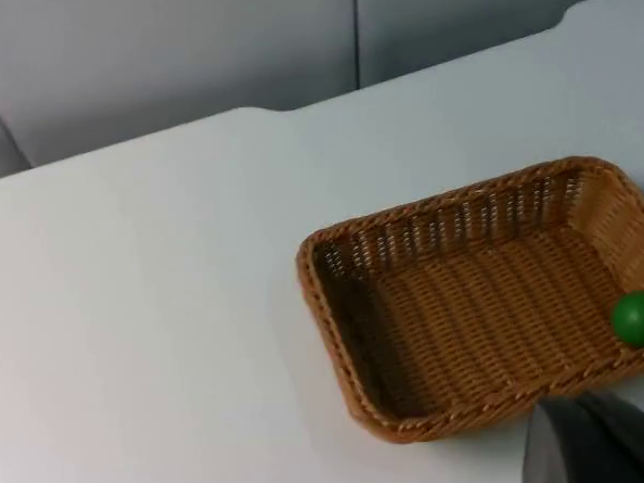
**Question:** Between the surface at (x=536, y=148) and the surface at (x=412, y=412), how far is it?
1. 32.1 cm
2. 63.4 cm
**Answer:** 1.

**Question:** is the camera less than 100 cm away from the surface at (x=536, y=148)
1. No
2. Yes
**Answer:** 2.

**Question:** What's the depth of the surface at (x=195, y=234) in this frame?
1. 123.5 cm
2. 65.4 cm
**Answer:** 2.

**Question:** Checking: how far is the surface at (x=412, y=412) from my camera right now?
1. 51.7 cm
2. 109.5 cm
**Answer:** 1.

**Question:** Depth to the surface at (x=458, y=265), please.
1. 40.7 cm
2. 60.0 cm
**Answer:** 2.

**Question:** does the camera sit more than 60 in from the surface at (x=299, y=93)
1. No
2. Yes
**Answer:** 1.

